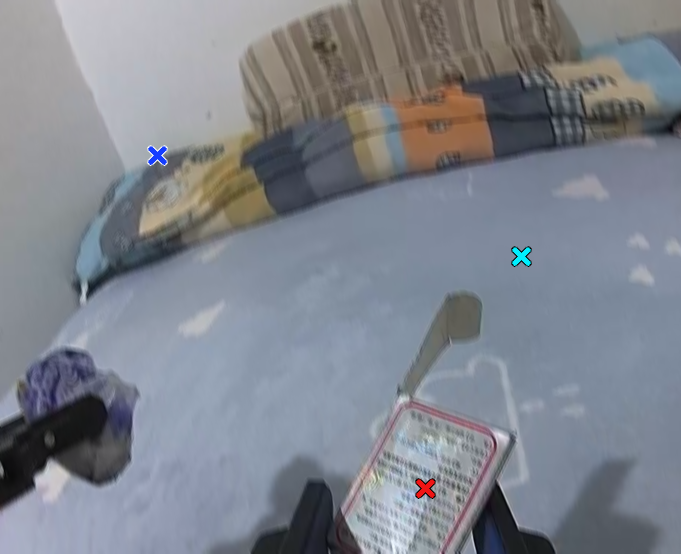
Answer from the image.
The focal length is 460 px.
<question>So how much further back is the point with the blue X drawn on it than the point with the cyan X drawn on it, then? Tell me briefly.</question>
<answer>Estimated 0.886 meters.</answer>
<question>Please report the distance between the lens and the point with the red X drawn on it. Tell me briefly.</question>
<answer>Around 0.096 meters.</answer>
